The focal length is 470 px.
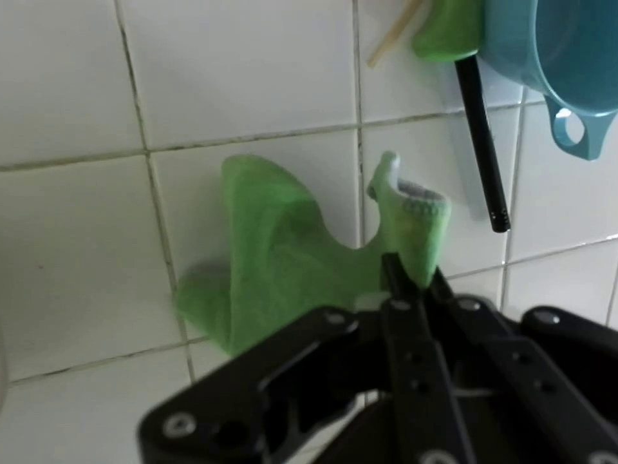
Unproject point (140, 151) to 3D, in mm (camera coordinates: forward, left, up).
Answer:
(230, 81, 39)

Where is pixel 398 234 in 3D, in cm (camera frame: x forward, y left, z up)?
(15.2, -2.9, -0.1)

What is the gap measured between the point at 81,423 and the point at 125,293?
8.5 centimetres

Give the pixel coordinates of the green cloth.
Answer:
[290, 258]

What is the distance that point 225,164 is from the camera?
9.52 inches

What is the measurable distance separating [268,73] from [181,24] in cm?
4.5

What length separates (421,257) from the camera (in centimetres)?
14.8

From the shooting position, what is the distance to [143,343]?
0.266m

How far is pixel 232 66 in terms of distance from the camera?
0.753 feet

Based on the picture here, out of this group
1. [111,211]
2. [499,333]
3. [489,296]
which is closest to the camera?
[499,333]

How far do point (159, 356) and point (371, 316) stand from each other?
18.2 centimetres

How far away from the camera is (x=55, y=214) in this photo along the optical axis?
0.749 ft

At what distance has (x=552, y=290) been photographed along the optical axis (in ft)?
1.172

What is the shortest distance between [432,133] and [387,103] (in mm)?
36

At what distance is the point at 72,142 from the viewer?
8.65 inches

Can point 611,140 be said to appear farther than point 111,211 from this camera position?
Yes

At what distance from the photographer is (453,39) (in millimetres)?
242

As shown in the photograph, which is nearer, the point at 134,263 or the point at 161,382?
the point at 134,263
